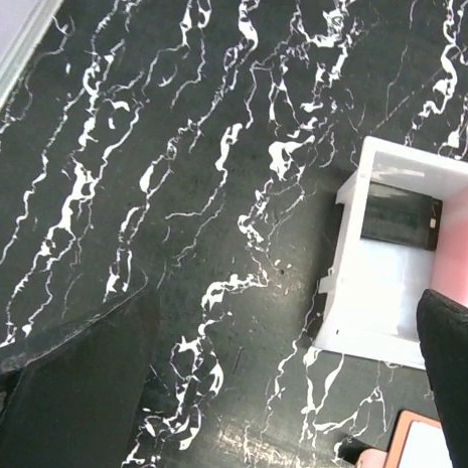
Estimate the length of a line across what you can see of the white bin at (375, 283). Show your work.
Actual size ≈ 18.1 cm
Edges: (387, 360), (427, 152)
Size in pixels = √((427 - 387)² + (360 - 152)²) = 212 px
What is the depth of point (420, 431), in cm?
40.2
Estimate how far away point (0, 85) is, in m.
0.404
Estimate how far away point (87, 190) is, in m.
0.400
